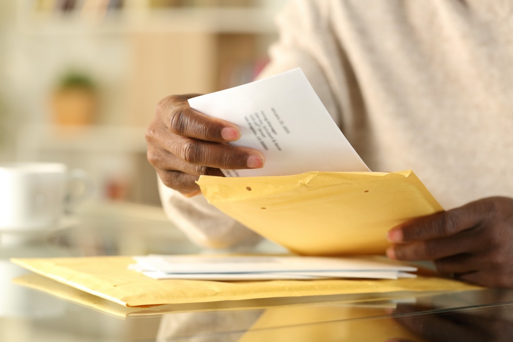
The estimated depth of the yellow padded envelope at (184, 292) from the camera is 58.5 centimeters.
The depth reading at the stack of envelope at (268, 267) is 65.9 centimeters.
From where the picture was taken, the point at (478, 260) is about 68.7 centimeters away.
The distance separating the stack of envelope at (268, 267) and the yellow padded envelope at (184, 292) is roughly 9.4 centimeters.
